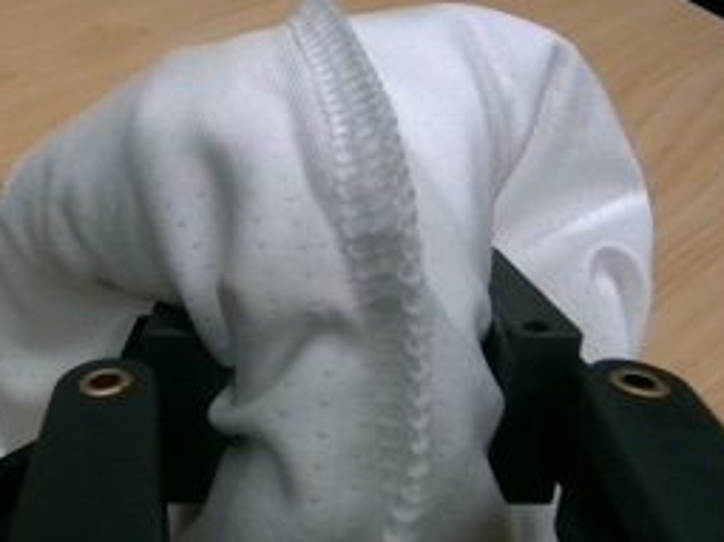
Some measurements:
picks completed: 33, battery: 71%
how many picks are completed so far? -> 33 picks are completed.
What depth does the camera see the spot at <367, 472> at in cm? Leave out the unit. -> 6.9
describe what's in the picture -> A dark two-jaw gripper is around a bunched-up piece of white fabric with small perforations and a stitched seam, above a light wood-grain surface.
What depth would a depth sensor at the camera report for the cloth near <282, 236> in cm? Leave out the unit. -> 7.0
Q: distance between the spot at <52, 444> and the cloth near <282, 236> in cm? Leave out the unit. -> 3.3
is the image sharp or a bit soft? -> It's a bit soft and low-res, though the main shapes are still clear.
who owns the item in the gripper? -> Can't tell who owns it from a photo.
